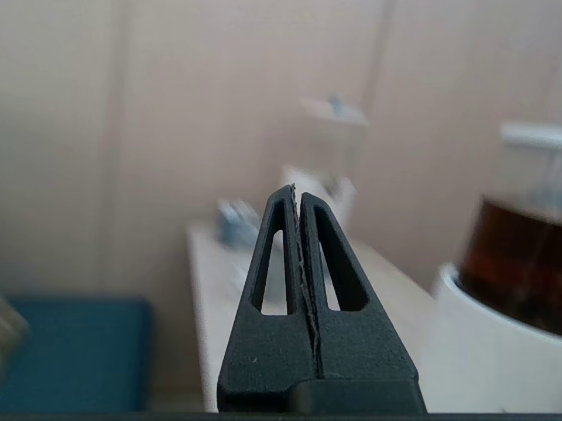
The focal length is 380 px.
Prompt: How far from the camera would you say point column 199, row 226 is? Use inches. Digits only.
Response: 49.1

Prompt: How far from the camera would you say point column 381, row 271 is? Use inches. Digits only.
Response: 46.5

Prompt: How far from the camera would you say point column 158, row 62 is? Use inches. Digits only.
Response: 43.7

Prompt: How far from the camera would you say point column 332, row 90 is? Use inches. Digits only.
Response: 51.1

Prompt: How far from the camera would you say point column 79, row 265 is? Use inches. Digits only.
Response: 48.6

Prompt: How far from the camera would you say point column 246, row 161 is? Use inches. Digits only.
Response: 51.0

